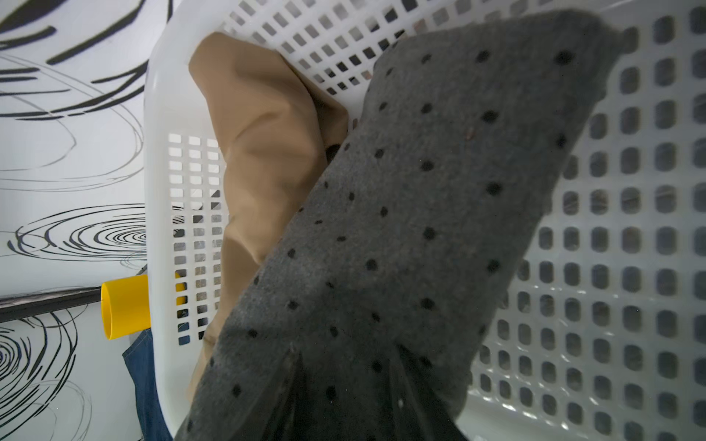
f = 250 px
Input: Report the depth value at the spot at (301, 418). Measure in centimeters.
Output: Maybe 9 centimeters.
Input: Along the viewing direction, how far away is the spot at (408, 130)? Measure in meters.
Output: Somewhere near 0.10 meters.
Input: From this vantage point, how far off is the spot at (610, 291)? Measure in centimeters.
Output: I'd estimate 12 centimeters.
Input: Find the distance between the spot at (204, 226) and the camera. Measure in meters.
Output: Looks like 0.21 meters.
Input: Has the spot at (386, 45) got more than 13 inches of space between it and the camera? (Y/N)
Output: N
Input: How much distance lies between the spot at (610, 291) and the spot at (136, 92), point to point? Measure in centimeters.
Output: About 34 centimeters apart.
